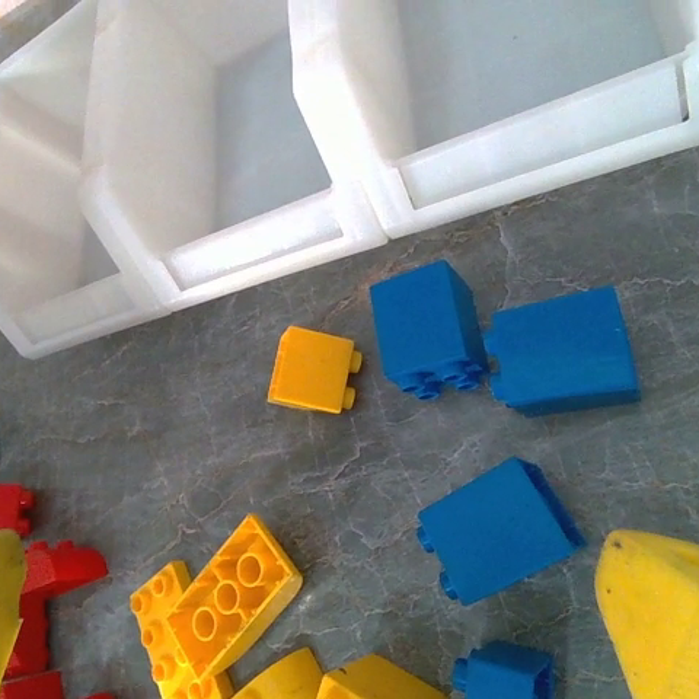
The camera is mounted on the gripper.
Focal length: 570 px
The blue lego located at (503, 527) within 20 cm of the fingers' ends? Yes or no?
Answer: Yes
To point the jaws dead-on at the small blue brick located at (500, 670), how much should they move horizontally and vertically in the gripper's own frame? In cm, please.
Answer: Right 5.5 cm / down 8.6 cm
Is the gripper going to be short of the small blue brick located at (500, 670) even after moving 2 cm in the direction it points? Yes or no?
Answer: Yes
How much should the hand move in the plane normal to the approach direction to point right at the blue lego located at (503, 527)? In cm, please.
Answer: Right 5.9 cm / down 5.5 cm
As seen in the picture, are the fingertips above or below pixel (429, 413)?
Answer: Below
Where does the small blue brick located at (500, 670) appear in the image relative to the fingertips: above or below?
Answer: Below
